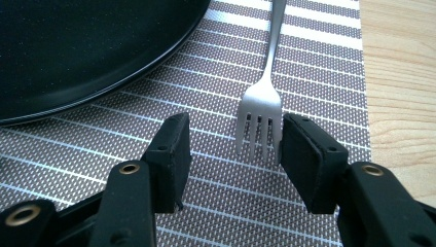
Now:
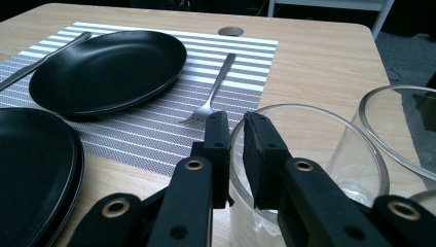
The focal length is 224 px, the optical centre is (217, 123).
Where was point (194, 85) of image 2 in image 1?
[230, 34]
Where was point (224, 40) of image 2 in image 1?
out of view
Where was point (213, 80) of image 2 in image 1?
[264, 24]
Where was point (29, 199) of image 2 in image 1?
out of view
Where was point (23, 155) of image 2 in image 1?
out of view
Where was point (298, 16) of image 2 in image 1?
out of view
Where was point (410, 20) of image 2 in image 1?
out of view
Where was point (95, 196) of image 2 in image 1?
out of view
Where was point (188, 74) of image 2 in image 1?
[211, 8]
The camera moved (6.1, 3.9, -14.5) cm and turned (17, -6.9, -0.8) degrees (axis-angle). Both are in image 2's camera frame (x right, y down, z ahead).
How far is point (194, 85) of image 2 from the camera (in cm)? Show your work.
Same point in image 1: (230, 34)
Lens distortion: small
With the camera's turn undone = (230, 34) rotated by (-17, 6.9, 0.8) degrees = (256, 104)
Parallax in x = 256 − 194 = 62 px
Pixels from centre = 256 − 217 = 39 px
Depth = (focal length × move right − pixels from centre × move ahead) / parallax = (224 × 6.1 − 39 × (-14.5)) / 62 = (1366.4 − (-565.5)) / 62 = 1931.9 / 62 = 31.2 cm
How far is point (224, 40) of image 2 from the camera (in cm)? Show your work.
Same point in image 1: out of view, so can't triangulate
Depth by eye ≈ 40.3 cm
